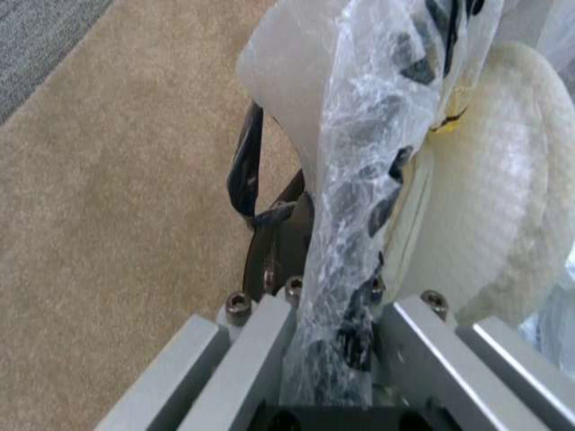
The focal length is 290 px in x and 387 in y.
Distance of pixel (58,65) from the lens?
Roughly 432mm from the viewpoint.
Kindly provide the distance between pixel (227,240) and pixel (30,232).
They're about 235mm apart.
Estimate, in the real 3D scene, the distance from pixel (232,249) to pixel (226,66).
Somewhere around 267mm.
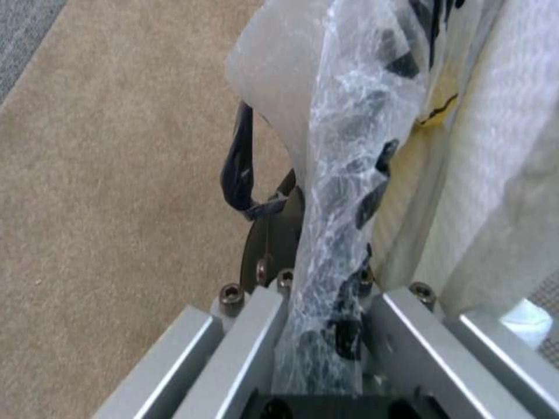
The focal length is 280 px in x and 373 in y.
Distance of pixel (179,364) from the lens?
Roughly 70mm from the viewpoint.
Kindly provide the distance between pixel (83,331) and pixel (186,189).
They're about 175mm apart.
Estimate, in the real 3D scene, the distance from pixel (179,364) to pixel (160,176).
Somewhere around 358mm.
